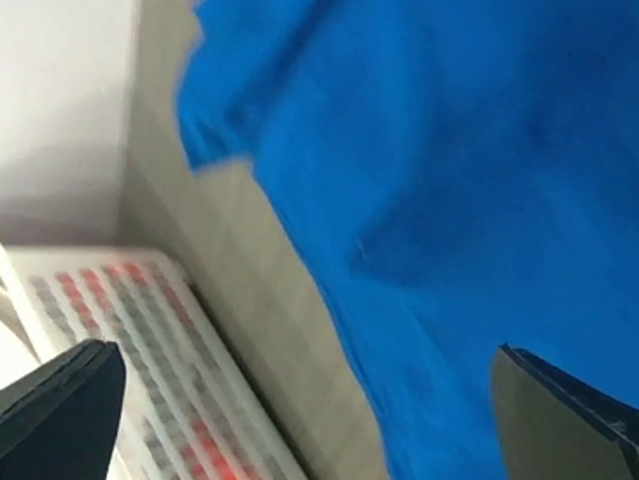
distance from camera to the surface at (394, 430) (m)? No need to be exact.
0.28 m

Say the depth of the surface at (361, 338). Report lengths in m. No need to be exact.
0.29 m

Camera distance of the surface at (137, 419) (m)? No need to be exact.
0.33 m

Does the camera see the surface at (534, 41) at a greater distance than the surface at (46, 41)? Return a boolean.
False

what is distance of the surface at (354, 48) to the camera
Report lengths in m. No need to be exact.
0.24 m

the depth at the surface at (315, 127) (m)? No need to be exact.
0.27 m

